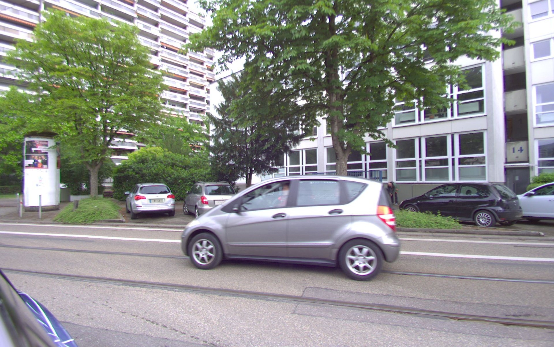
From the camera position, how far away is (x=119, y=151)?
5019cm

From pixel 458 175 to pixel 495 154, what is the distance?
2065 mm

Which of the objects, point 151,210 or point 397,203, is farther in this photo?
point 151,210

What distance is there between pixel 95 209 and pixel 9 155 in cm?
3495

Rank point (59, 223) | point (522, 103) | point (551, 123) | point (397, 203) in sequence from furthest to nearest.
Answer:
point (522, 103) > point (551, 123) > point (59, 223) > point (397, 203)

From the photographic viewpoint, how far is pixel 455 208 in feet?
13.4

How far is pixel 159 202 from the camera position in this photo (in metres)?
12.0

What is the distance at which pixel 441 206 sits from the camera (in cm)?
396

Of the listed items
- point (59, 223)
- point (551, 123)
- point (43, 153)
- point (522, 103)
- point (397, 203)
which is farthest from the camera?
point (522, 103)

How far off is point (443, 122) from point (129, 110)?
1773 cm

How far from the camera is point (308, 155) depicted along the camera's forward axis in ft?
93.3

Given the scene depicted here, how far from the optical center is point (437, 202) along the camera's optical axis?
4.06m

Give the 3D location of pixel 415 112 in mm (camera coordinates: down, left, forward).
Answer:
(-3743, -9251, 18651)

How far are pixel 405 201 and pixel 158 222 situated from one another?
9.64 m

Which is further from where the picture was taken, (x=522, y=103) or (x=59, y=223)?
(x=522, y=103)

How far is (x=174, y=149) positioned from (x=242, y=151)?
27066 mm

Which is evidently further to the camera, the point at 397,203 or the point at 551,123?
the point at 551,123

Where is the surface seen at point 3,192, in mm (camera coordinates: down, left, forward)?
(2152, 29864, 31875)

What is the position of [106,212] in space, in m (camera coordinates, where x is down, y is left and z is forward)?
(1.57, 6.85, 11.84)

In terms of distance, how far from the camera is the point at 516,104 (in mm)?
21239

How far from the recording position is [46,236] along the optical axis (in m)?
8.15

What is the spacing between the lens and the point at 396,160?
19.5m

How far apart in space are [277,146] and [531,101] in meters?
18.9
